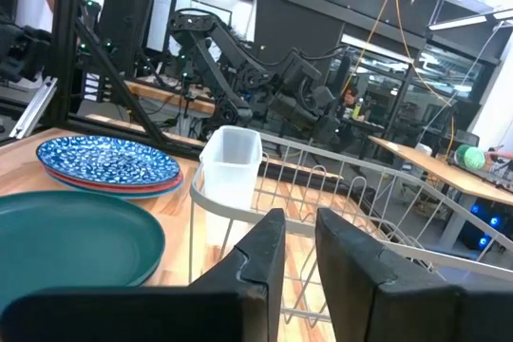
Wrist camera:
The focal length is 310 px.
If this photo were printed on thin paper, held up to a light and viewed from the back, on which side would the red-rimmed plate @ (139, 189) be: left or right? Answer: right
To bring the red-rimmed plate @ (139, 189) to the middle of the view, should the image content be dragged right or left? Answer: right
